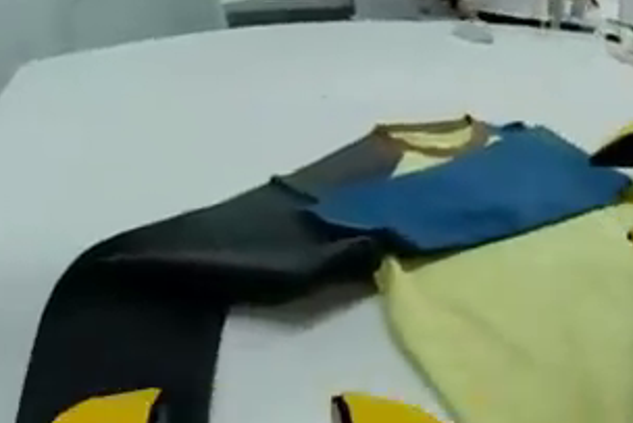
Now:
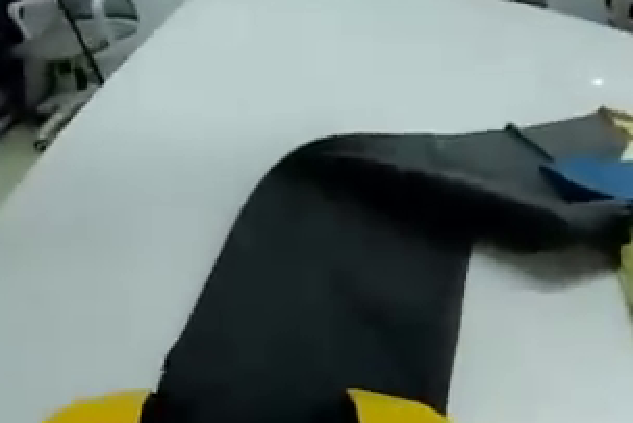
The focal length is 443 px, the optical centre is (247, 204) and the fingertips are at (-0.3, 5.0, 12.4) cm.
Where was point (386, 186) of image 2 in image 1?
[149, 279]
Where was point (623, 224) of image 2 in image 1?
[365, 256]
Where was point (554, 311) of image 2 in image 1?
[310, 351]
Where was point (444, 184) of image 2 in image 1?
[193, 266]
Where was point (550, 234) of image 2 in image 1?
[294, 286]
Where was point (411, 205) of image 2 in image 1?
[171, 290]
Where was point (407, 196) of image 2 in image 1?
[166, 283]
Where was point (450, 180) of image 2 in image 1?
[198, 261]
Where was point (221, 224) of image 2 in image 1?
[31, 339]
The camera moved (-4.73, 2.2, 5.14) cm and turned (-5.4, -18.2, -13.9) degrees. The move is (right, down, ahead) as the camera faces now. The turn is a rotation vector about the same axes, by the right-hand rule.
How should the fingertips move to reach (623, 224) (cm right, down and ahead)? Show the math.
Match in image 1: (365, 256)
Lens distortion: too large to triangulate
Depth ~ 15.2 cm
Right of the camera ~ 17.7 cm
Down from the camera ~ 0.9 cm
From the fingertips = (right, down, depth) - fingertips = (17.7, 0.9, 15.2) - (-0.3, 5.0, 12.4) = (18.0, -4.1, 2.8) cm
Between the fingers? no
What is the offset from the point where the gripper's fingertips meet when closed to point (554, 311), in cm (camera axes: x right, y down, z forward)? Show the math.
Match in image 1: (310, 351)
Lens distortion: too large to triangulate
Depth ~ 14.4 cm
Right of the camera ~ 12.5 cm
Down from the camera ~ 4.3 cm
From the fingertips = (right, down, depth) - fingertips = (12.5, 4.3, 14.4) - (-0.3, 5.0, 12.4) = (12.8, -0.7, 2.0) cm
Between the fingers? no
